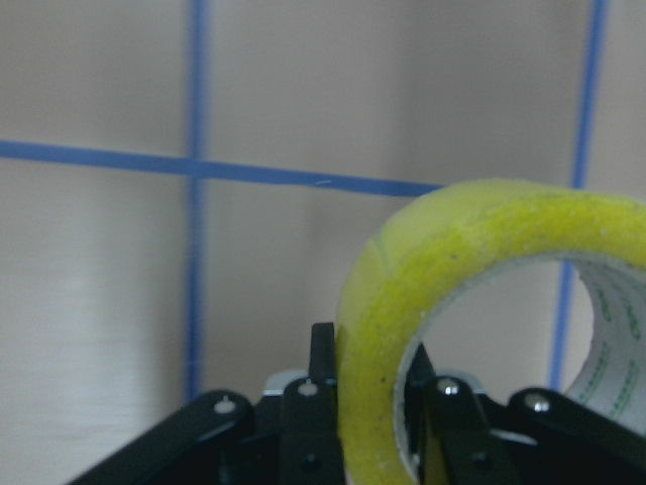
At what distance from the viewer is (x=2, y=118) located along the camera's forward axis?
250 mm

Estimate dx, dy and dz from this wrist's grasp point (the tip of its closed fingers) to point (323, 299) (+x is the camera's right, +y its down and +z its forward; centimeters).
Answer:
(-1.6, -0.3, 12.6)

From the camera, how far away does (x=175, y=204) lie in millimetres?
268

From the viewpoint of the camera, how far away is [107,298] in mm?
267

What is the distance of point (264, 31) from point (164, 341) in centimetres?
18.6

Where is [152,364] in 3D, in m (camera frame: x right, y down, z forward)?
(-0.103, 0.072, 0.274)

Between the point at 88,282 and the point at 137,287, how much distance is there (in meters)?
0.027

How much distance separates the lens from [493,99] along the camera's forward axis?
292 mm

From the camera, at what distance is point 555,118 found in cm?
30.0

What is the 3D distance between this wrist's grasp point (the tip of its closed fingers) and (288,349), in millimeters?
134

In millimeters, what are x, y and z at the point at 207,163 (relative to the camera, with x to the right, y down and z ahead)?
(-70, -44, 268)

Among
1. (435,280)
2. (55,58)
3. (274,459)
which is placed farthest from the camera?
(55,58)

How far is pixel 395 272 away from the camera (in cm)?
11.2

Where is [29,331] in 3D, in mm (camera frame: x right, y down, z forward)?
(-168, 51, 262)

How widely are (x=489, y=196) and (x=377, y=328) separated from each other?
0.043 meters

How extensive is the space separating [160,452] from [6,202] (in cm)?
22.4

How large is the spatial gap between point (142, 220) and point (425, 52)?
7.57 inches

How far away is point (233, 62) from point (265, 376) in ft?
0.603

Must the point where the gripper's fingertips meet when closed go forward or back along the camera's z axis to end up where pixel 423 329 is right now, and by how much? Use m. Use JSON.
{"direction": "back", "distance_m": 0.046}

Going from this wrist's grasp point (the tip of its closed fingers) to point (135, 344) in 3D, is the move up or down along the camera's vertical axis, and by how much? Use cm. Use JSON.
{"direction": "down", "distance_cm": 2.1}

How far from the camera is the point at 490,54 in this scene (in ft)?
0.947

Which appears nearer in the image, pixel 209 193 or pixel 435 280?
pixel 435 280

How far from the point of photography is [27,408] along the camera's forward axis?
10.43 inches

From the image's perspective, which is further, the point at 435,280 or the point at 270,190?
the point at 270,190

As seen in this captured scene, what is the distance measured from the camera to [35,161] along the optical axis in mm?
254

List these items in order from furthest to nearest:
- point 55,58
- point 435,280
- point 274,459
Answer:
point 55,58 > point 435,280 > point 274,459

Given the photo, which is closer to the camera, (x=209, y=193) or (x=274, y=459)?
(x=274, y=459)
